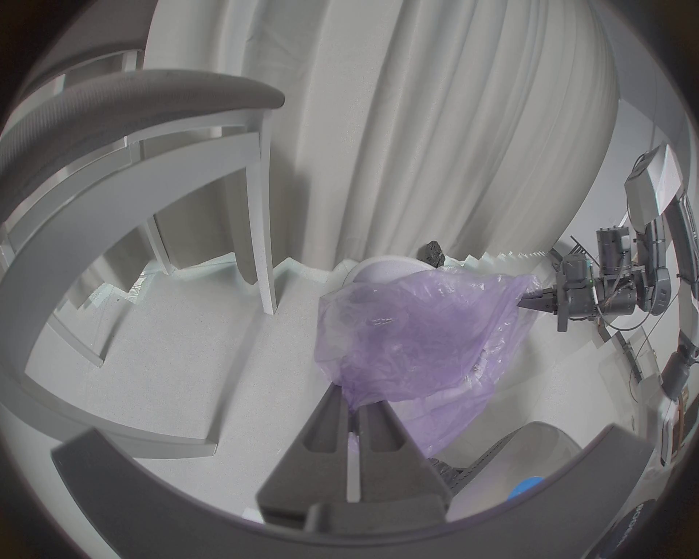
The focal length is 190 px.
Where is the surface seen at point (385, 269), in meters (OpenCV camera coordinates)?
(0.064, -0.020, 0.328)

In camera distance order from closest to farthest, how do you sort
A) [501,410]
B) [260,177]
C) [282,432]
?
[260,177], [282,432], [501,410]

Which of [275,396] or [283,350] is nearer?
[275,396]

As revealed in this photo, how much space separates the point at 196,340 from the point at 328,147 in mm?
530

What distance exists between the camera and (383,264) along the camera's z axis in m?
0.317

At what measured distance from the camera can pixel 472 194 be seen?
47.7 centimetres

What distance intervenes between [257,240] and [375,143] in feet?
1.142

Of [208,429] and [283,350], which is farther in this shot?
[283,350]

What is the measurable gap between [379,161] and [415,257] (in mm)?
354

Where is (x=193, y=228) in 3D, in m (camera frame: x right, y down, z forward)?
(-0.412, -0.139, 0.401)

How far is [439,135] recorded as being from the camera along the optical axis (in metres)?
0.367

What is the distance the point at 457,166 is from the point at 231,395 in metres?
0.798

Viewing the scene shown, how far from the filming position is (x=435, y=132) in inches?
14.31

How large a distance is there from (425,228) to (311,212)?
368 millimetres

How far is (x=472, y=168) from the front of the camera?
0.438 metres

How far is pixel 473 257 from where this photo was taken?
0.878 metres

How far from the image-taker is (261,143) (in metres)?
0.194

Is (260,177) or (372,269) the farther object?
(372,269)

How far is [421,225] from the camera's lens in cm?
56.0

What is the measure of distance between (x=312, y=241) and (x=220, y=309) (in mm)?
311

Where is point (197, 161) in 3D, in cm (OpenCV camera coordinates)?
(-11.7, -9.2, 10.6)

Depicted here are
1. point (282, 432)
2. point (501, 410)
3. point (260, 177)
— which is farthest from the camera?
point (501, 410)

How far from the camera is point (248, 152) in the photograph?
0.176 m
